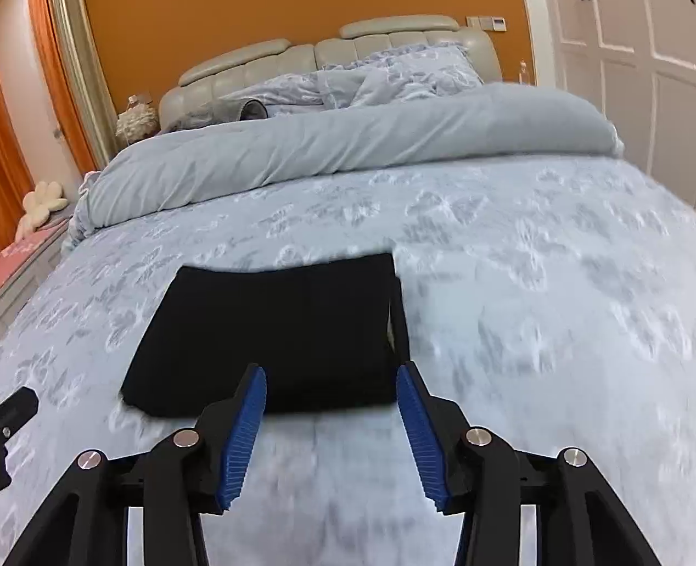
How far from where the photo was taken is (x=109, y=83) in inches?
64.24

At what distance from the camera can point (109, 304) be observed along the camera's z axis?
540mm

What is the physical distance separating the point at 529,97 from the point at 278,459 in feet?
3.065

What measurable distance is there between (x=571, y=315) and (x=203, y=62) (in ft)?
6.701

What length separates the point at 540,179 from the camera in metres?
0.618

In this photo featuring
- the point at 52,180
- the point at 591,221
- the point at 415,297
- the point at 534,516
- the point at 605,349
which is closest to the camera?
the point at 534,516

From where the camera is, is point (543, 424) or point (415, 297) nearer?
point (543, 424)

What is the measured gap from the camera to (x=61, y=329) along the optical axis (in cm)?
50.9

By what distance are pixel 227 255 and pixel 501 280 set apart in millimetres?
456

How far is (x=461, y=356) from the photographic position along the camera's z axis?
0.325 meters

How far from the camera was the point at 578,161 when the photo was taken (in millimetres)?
674

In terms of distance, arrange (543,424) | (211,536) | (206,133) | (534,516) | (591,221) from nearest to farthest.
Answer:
(534,516)
(211,536)
(543,424)
(591,221)
(206,133)

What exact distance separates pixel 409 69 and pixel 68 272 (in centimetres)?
134.8

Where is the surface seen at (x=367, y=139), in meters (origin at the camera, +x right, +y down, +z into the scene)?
(0.050, -0.349, 0.780)

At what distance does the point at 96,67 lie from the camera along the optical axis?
59.00 inches

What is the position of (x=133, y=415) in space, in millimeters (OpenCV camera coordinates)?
(-254, 158, 326)

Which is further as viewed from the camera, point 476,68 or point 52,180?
point 52,180

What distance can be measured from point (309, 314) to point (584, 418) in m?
0.289

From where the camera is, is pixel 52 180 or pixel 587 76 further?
pixel 52 180

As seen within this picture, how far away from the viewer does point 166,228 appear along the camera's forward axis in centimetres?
79.4

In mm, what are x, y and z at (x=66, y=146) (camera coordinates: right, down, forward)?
(-1689, -842, 1406)

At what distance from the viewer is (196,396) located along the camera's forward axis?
291 mm

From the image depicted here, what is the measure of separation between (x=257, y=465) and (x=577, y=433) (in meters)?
0.286
